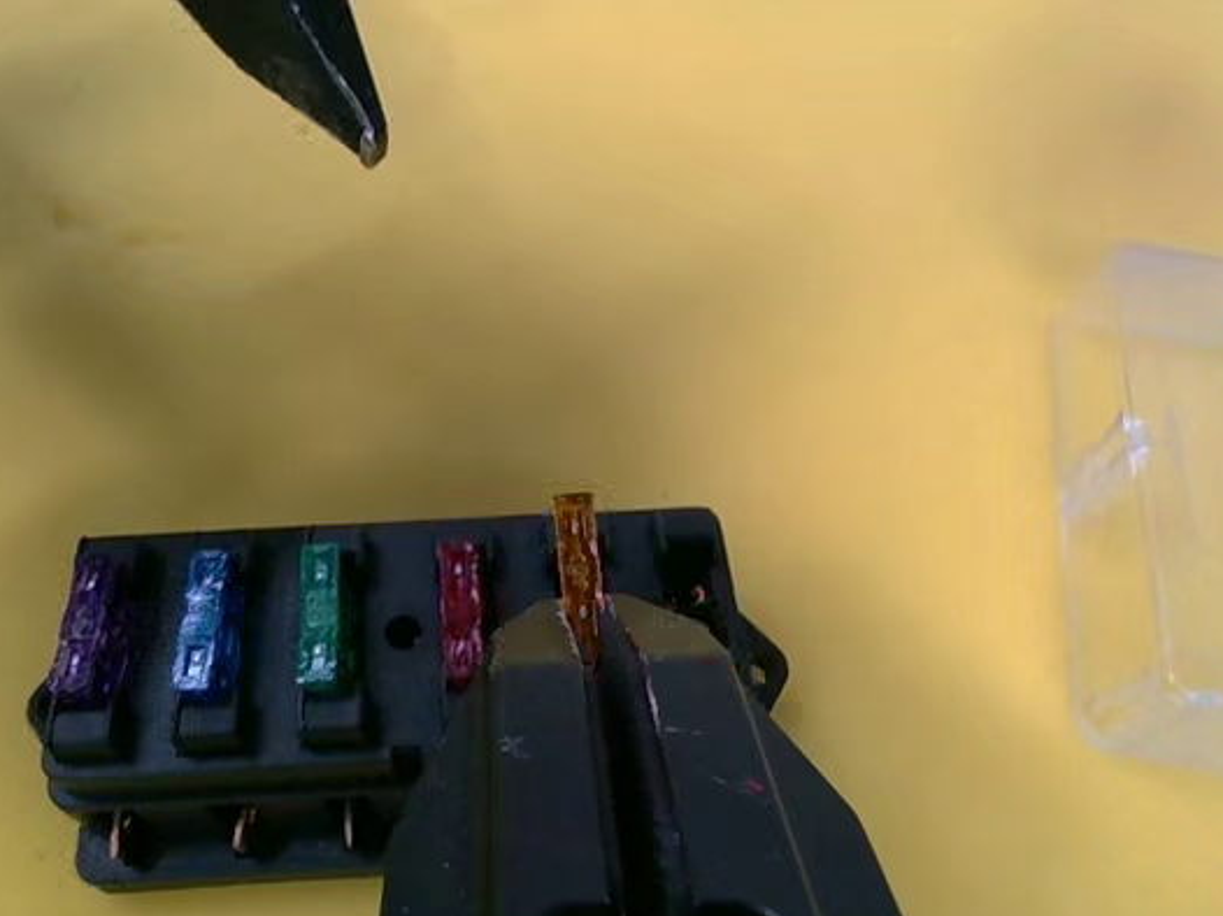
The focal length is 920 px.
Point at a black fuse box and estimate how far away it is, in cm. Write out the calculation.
Position in the image: (275, 784)
Edges: (286, 527), (304, 876)
Span in pixels = √((304 − 286)² + (876 − 527)²) = 349 px
Actual span ≈ 4.7 cm
Depth = focal length × actual span ÷ span in pixels = 920 × 4.7 ÷ 349 = 12.4 cm
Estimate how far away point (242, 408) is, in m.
0.165
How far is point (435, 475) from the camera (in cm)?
16.0
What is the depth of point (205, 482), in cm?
15.8
